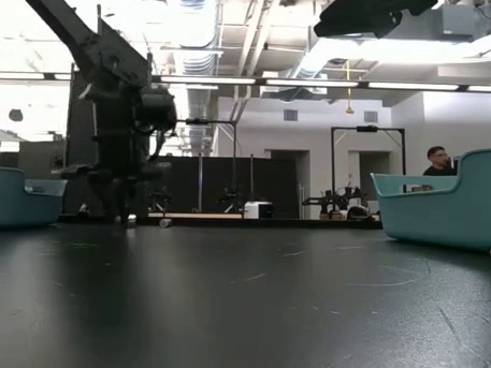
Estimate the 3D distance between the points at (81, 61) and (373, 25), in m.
0.409
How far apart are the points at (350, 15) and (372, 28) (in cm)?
5.8
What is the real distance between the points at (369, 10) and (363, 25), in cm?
4.9
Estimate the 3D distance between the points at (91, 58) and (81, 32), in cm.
4.5
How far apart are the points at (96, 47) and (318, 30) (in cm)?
33.5
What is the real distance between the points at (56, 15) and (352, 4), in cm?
41.4
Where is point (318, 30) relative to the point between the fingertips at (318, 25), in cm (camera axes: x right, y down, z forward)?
0.5, -0.1, 1.4
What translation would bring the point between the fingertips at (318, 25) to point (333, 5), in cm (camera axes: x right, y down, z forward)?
0.5, -0.7, -2.4
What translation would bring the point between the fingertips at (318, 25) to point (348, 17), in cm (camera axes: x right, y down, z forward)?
1.8, 0.5, -2.6
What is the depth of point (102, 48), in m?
0.533
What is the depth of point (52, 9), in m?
0.509
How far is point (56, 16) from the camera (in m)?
0.512
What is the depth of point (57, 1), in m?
0.514
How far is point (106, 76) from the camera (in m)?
0.533
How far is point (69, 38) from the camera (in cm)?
52.0
